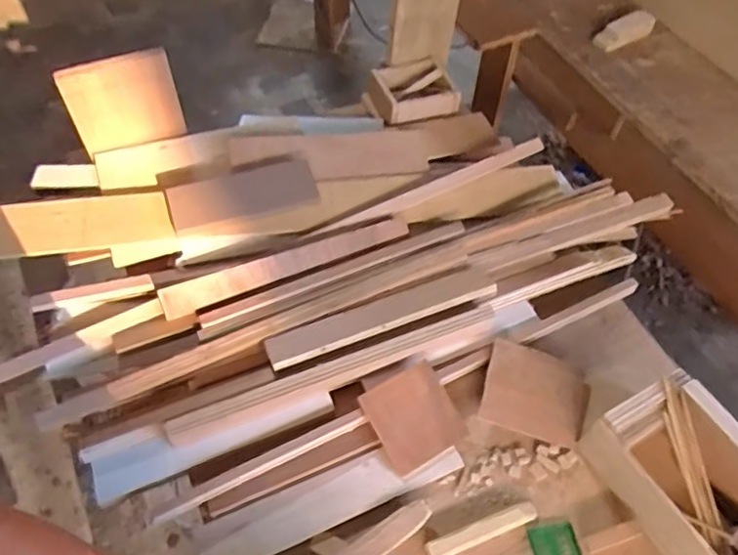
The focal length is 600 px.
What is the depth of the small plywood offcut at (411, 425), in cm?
59.9
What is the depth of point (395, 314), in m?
0.64
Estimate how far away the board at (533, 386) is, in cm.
62.5
